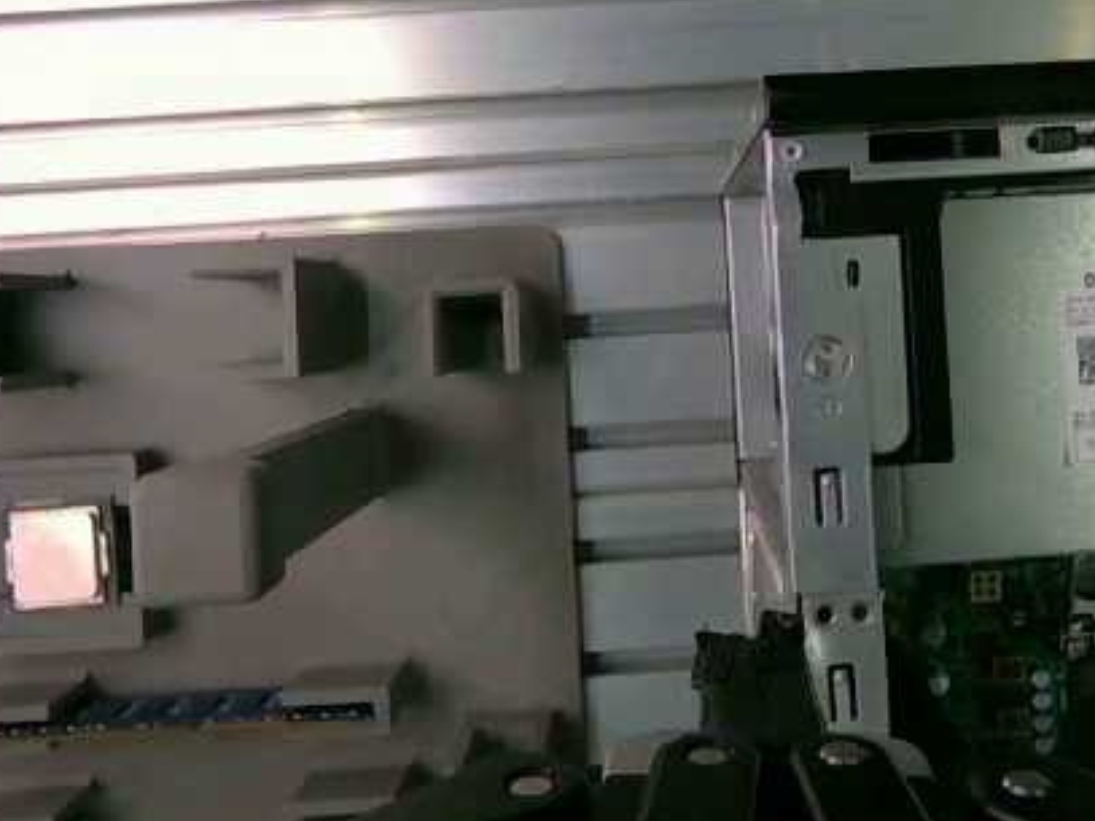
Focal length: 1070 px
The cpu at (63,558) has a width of 0.034 m.
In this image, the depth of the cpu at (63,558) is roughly 0.354 m.
